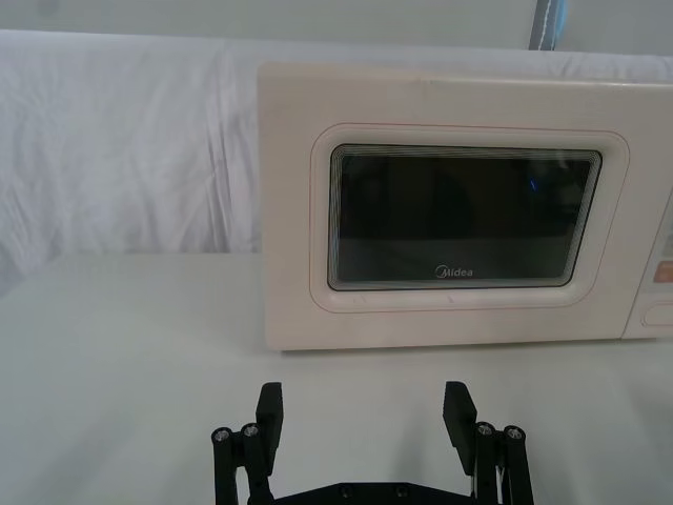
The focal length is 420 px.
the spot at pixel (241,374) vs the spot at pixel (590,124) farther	The spot at pixel (241,374)
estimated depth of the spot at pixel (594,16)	87 centimeters
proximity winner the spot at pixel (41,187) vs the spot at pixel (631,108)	The spot at pixel (631,108)
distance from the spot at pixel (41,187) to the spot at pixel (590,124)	72 centimeters
